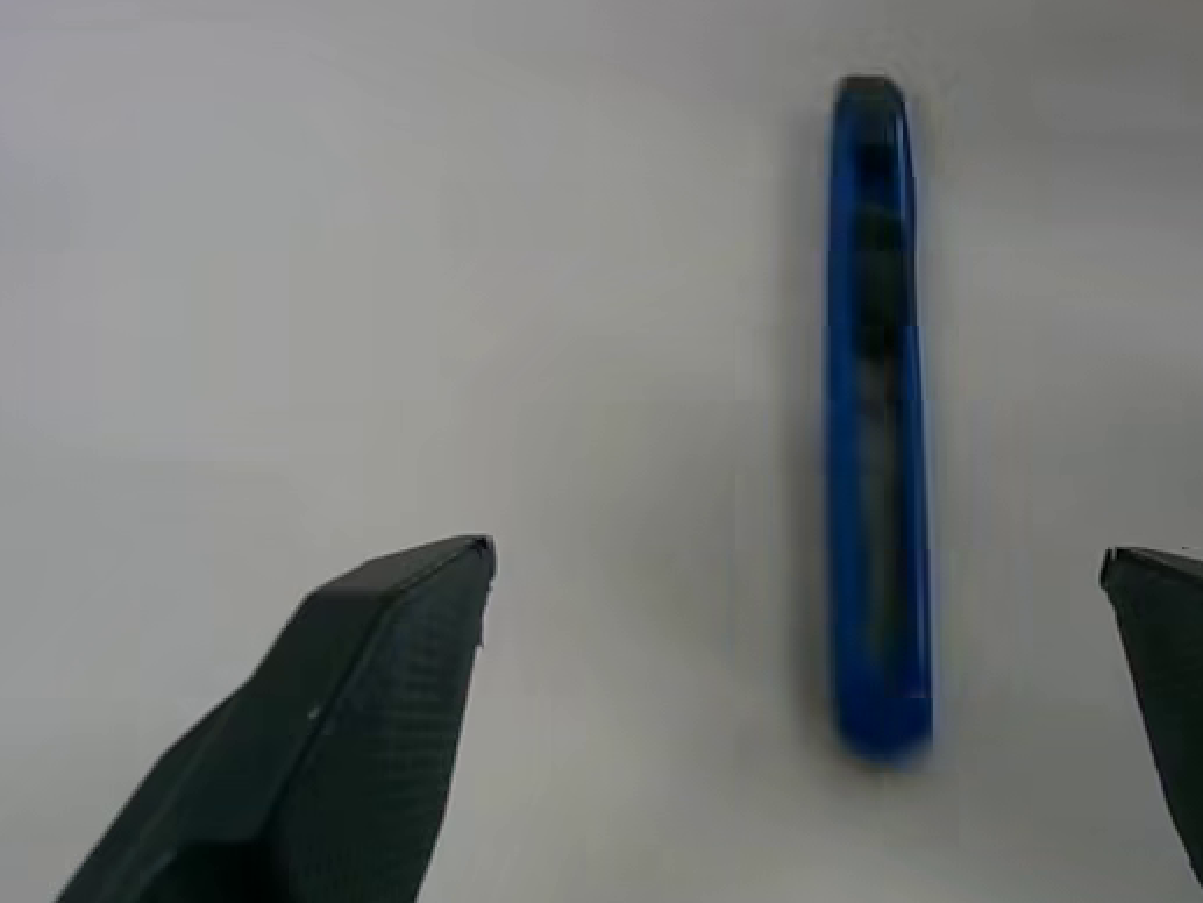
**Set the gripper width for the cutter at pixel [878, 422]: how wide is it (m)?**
Approximately 0.017 m.

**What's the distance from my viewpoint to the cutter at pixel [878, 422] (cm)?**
Depth: 15.8 cm.

